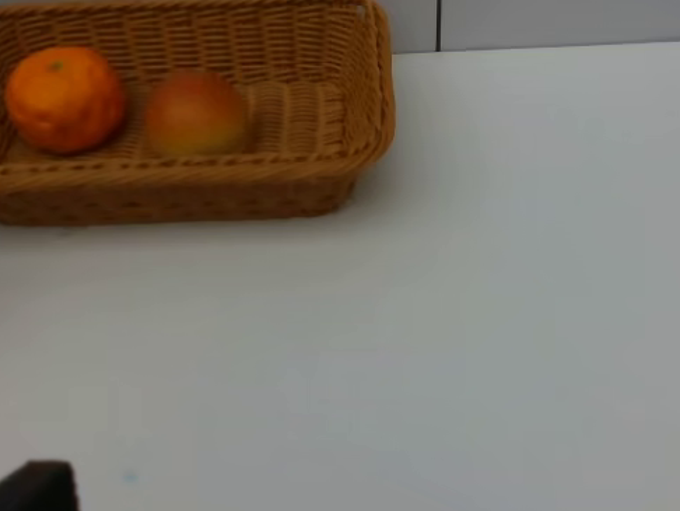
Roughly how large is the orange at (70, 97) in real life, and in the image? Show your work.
True size: about 7.1 cm
Edges: (10, 118), (120, 81)
Apparent size = sqrt((120 - 10)^2 + (118 - 81)^2) = 116 px
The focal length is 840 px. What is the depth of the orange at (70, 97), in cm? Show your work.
Distance = focal length * true size / apparent size = 840 * 7.1 / 116 = 51.4 cm
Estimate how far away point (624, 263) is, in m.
0.488
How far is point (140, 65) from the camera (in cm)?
59.0
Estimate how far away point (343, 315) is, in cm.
47.0
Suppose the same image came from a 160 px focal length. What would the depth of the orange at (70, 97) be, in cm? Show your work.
Distance = focal length * true size / apparent size = 160 * 7.1 / 116 = 9.8 cm
